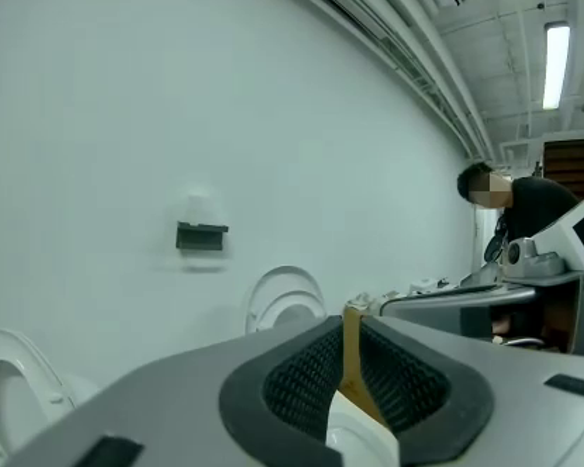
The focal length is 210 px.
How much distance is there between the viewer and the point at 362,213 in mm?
1283

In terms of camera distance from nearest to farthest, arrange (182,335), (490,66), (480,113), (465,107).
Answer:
(182,335) < (490,66) < (465,107) < (480,113)

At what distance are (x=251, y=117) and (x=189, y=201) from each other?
430 millimetres

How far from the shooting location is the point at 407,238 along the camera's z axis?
1645 mm

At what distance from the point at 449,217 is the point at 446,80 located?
69.08 inches

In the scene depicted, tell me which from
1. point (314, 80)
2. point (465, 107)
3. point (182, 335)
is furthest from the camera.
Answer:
point (465, 107)

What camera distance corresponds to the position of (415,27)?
3.066 ft

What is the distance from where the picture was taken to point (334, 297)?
119.3 centimetres

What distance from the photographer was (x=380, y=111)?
134.8cm

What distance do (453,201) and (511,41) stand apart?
7.072 feet

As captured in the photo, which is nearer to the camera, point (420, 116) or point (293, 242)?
point (293, 242)

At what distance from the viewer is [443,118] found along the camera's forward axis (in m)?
1.798

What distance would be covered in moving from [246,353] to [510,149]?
4511 mm

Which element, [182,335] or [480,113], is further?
[480,113]

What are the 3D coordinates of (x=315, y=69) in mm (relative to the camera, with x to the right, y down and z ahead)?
(91, -922, 998)

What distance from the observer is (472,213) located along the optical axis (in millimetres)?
3232

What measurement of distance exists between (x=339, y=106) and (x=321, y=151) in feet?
1.148

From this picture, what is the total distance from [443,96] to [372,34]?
111.8cm

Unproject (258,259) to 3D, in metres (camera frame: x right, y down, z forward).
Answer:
(-0.144, 0.111, 0.926)

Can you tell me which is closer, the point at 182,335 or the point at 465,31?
the point at 182,335

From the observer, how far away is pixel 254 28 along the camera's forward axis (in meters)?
0.775

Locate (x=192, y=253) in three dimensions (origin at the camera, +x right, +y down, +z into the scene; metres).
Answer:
(-0.365, 0.077, 0.782)

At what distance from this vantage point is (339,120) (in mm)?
1126
